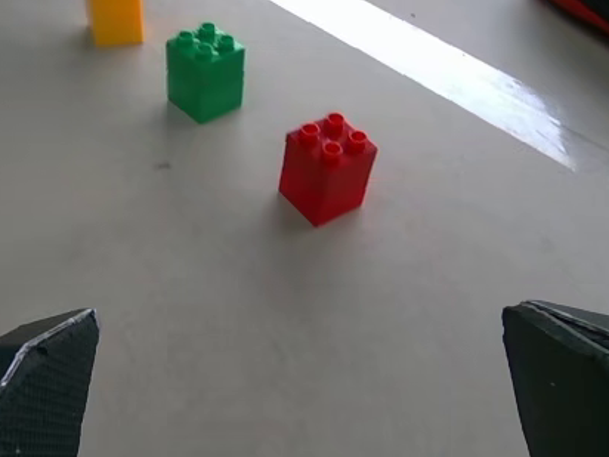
> Report the depth value at the surface at (121, 342). [inches]
The depth is 8.6 in.
> Work out how far the surface at (324, 438) is from the camera's viewpoint. [inches]
It's about 8.0 in away.
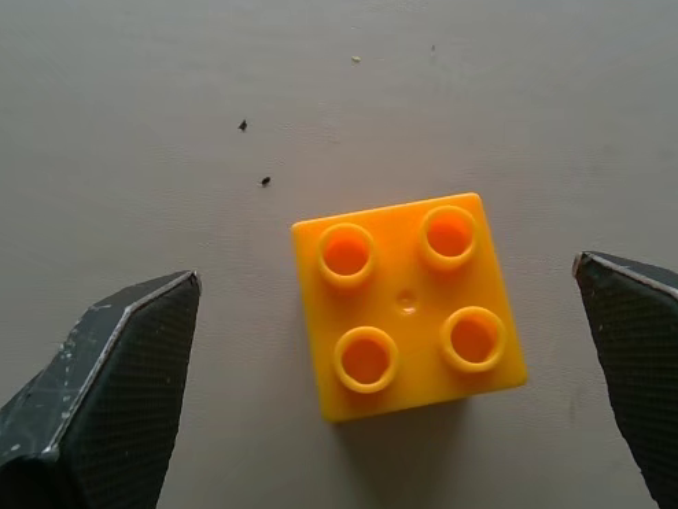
> Report the depth value at the surface at (2, 416). [inches]
The depth is 2.4 in.
> Work out how far the surface at (258, 421) is from the camera's viewpoint. [inches]
It's about 4.4 in away.
